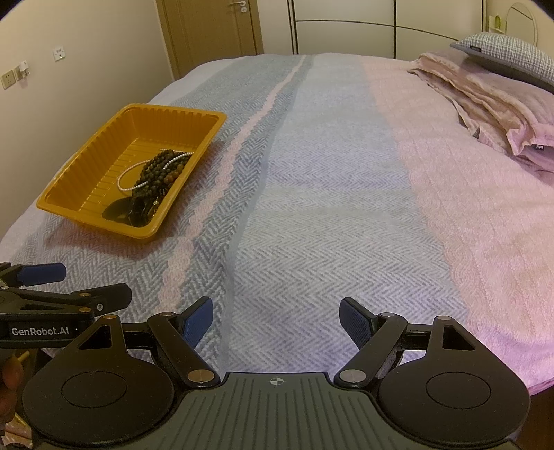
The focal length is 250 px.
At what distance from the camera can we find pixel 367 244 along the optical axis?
23.5 cm

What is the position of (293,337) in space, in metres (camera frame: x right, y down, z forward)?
(0.015, 0.078, 0.194)

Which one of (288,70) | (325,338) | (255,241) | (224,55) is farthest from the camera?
(224,55)

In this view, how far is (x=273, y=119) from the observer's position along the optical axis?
48.5cm

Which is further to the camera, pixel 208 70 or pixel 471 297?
pixel 208 70

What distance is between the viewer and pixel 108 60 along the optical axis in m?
1.226

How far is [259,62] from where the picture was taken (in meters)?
0.990

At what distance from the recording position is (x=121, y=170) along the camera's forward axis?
37.9 centimetres

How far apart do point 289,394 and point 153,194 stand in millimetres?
327

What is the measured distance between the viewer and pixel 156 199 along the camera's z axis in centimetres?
32.1

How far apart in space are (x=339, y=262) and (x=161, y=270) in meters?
0.170

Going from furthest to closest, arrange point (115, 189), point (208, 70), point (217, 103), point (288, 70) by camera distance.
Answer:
point (208, 70) > point (288, 70) > point (217, 103) > point (115, 189)

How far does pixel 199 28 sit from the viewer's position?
1674 millimetres

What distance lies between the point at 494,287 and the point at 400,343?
0.218 m

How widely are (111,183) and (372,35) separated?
2.344 meters

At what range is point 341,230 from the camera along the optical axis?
25.4 cm

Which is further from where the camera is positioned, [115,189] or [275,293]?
[115,189]

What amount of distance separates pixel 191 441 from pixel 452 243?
0.293 m

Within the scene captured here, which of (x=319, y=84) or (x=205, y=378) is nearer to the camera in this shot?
(x=205, y=378)

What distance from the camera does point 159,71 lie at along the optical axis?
6.028ft

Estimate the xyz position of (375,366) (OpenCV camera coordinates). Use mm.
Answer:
(27, 34, 59)

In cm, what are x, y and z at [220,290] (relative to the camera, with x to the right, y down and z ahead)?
(-4.9, 4.8, 23.0)
